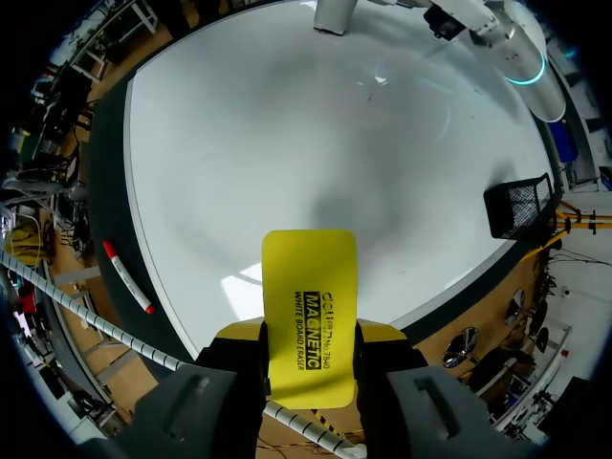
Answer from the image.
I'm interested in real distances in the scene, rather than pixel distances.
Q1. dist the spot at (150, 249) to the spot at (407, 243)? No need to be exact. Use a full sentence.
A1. The distance of the spot at (150, 249) from the spot at (407, 243) is about 31 centimeters.

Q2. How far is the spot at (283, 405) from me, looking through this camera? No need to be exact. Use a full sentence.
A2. Looking through the camera, the spot at (283, 405) is about 8 centimeters away.

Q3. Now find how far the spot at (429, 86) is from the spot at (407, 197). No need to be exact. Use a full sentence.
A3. Taking depth into account, the spot at (407, 197) and the spot at (429, 86) are 19 centimeters apart.

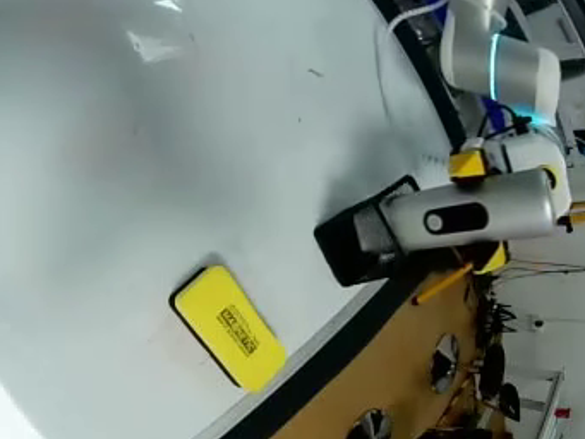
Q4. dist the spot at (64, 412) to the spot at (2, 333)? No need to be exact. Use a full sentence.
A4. The distance of the spot at (64, 412) from the spot at (2, 333) is about 8 centimeters.

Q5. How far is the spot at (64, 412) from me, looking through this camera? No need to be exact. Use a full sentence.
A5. Looking through the camera, the spot at (64, 412) is about 20 centimeters away.

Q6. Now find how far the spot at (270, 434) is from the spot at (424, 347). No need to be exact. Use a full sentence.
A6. Taking depth into account, the spot at (424, 347) and the spot at (270, 434) are 180 centimeters apart.

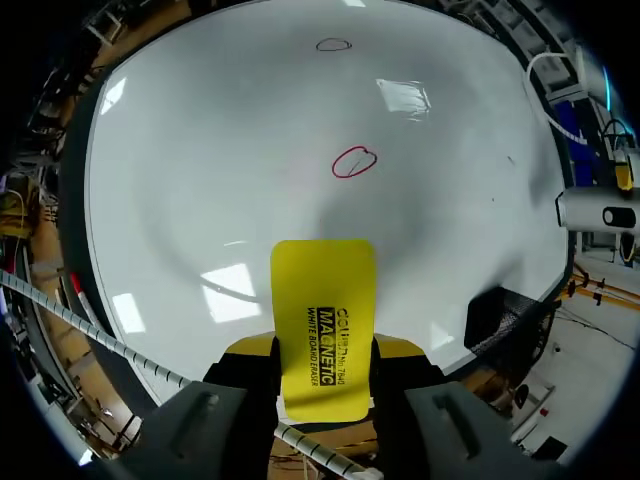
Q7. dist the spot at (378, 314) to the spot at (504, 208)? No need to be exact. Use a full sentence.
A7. The distance of the spot at (378, 314) from the spot at (504, 208) is about 22 centimeters.

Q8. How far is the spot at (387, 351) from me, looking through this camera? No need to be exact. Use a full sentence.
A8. Looking through the camera, the spot at (387, 351) is about 8 centimeters away.

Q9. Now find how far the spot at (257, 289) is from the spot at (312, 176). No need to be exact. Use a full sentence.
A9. Taking depth into account, the spot at (312, 176) and the spot at (257, 289) are 11 centimeters apart.

